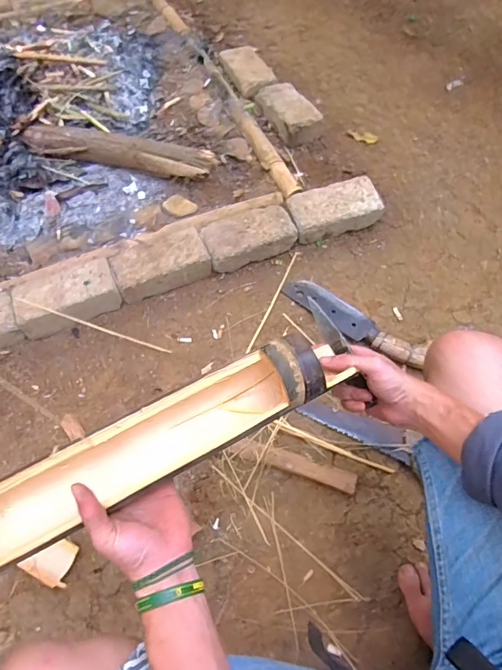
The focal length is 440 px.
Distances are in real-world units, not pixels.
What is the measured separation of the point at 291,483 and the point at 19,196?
0.946 metres

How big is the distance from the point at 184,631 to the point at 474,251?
0.976 metres

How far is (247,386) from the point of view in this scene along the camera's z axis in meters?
0.485

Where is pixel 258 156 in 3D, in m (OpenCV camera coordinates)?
(0.018, -0.462, 1.137)

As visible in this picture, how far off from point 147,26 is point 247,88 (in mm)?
516

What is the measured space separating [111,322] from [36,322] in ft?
0.512

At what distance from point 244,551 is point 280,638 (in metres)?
0.130

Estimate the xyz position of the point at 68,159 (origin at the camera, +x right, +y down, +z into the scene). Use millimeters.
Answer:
(-472, -455, 1133)

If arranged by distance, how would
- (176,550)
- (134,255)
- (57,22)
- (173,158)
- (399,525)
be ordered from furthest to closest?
(57,22)
(173,158)
(134,255)
(399,525)
(176,550)

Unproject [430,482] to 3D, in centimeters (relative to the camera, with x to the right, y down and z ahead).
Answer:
(20.7, 17.0, 50.6)

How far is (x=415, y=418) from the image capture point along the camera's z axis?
49.6cm

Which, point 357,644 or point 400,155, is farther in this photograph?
point 400,155

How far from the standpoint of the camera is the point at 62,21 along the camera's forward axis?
1.498 metres

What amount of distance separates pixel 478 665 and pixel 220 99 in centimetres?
133.3

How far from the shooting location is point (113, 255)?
3.220 ft

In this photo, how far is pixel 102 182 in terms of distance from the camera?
1.106 meters

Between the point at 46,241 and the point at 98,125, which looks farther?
the point at 98,125

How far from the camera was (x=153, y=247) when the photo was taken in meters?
0.972

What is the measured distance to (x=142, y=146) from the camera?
3.473ft

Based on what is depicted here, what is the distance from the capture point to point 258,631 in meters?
0.659

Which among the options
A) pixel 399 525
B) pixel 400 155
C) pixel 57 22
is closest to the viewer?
pixel 399 525

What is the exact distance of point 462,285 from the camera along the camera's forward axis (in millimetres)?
978

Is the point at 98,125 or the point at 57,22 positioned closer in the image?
the point at 98,125
